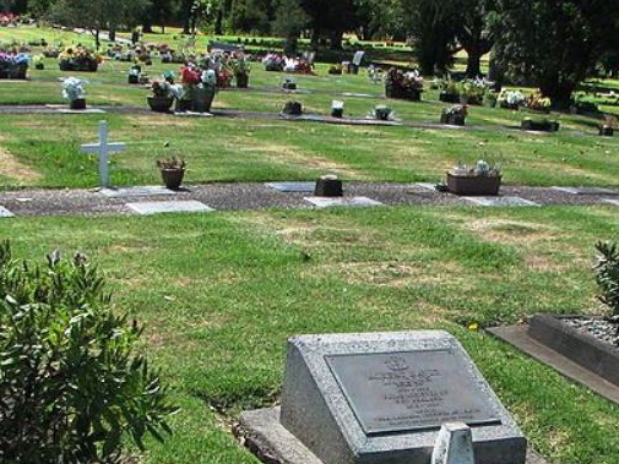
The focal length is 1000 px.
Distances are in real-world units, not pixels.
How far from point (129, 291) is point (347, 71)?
45.1 meters

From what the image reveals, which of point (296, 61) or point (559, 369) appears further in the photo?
point (296, 61)

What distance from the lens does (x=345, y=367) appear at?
6112 millimetres

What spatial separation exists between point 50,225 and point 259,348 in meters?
5.05

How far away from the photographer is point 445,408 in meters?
5.99

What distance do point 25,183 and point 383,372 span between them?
10.6 meters

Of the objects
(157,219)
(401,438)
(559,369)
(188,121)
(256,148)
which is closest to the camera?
(401,438)

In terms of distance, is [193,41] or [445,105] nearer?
[445,105]

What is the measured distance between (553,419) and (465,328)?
6.55ft

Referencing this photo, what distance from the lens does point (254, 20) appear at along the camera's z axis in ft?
229

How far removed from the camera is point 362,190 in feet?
52.8

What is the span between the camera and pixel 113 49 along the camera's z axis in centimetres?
5241

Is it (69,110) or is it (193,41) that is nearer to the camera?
(69,110)

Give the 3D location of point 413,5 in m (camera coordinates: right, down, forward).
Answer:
(5.72, -12.43, 54.61)

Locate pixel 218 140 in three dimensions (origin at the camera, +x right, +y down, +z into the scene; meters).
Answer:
(-1.89, -1.93, 21.37)

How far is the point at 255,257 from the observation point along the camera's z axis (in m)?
10.7

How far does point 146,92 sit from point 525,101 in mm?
14557

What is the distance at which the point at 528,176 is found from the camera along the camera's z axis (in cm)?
1832

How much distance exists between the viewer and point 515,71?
3869 cm

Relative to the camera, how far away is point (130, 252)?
10.7 metres

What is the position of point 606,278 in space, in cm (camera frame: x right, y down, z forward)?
(237, 37, 782)

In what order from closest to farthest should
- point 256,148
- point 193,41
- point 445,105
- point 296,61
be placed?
point 256,148, point 445,105, point 296,61, point 193,41

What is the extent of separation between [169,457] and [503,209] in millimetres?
9485
